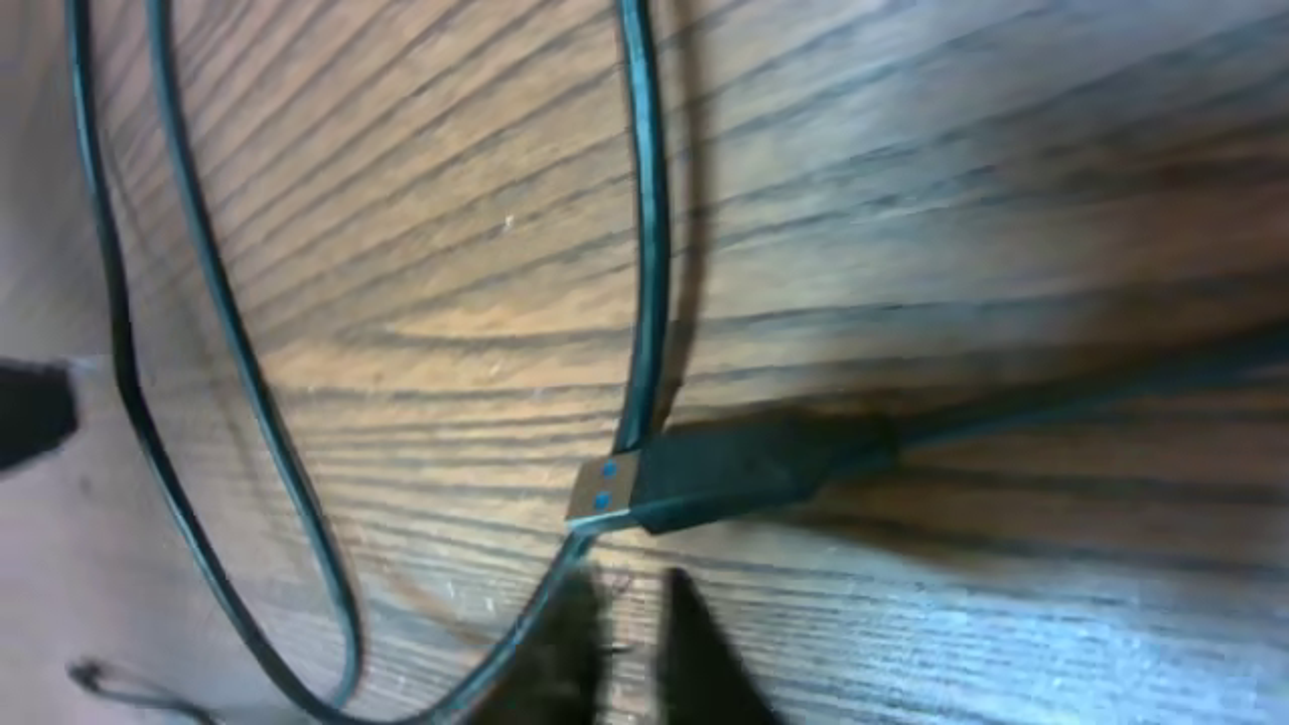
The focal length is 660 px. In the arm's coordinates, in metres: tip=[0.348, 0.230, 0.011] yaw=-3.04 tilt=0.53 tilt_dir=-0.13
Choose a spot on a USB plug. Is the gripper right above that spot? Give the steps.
USB plug: at (705, 480)
Spot straight below the gripper: (699, 530)
Gap right in the image ≈ 0.007 m
Gap up in the image ≈ 0.019 m
Image right, in the arm's axes = (cos(yaw), sin(yaw)) = (cos(-3.04), sin(-3.04)) = (-0.995, -0.101)
Image up, in the arm's axes = (-sin(yaw), cos(yaw)) = (0.101, -0.995)
Move = gap right × image right + gap up × image up = 0.007 × (-0.995, -0.101) + 0.019 × (0.101, -0.995) = (-0.005, -0.020) m
Goal = tip + move = (0.348, 0.230) + (-0.005, -0.020) = (0.343, 0.210) m
Length of the move = √((-0.005)² + (-0.020)²) = 0.021 m
Lined up (within 0.02 m)? 0.021 ≥ 0.02, so no
